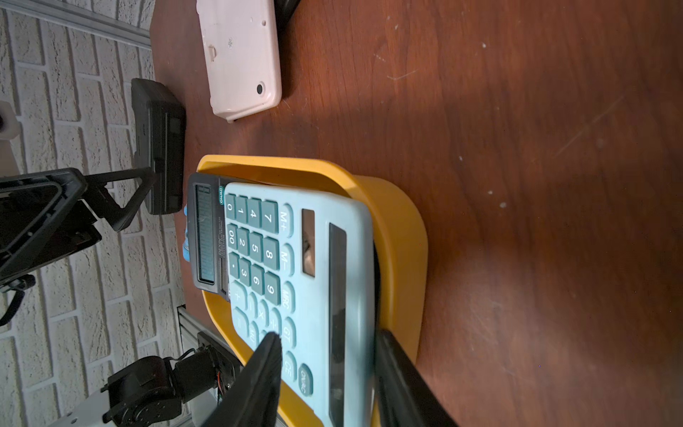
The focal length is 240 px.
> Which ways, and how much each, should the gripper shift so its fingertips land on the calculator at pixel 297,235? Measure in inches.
0.6 inches left, then 1.1 inches up, then 1.2 inches forward
